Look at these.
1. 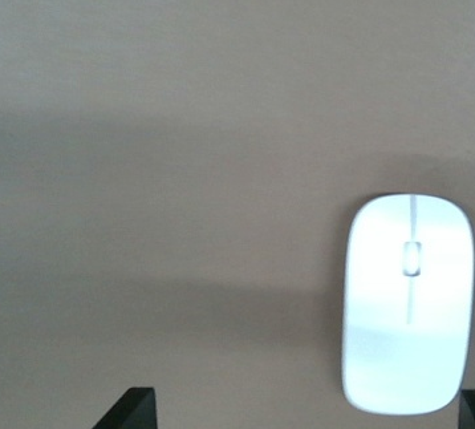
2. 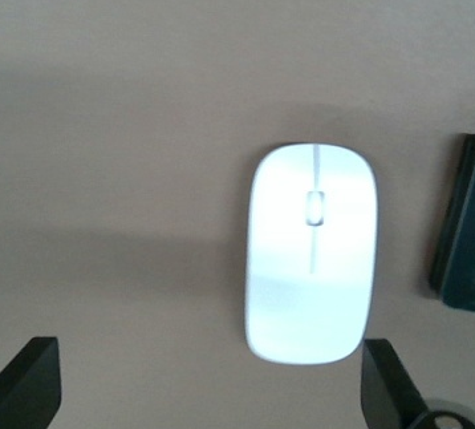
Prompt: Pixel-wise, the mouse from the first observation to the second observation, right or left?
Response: left

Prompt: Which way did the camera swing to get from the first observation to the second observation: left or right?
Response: right

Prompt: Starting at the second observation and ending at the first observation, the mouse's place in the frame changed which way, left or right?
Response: right

